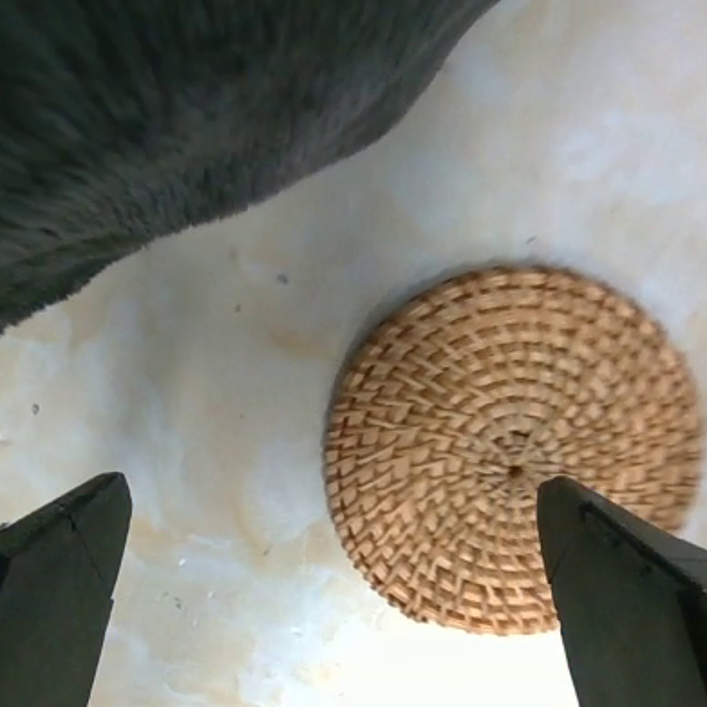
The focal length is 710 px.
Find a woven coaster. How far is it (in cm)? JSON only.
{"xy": [519, 377], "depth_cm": 19.3}
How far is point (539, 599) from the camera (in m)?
0.205
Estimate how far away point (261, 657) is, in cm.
21.1
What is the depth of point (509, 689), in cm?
21.6
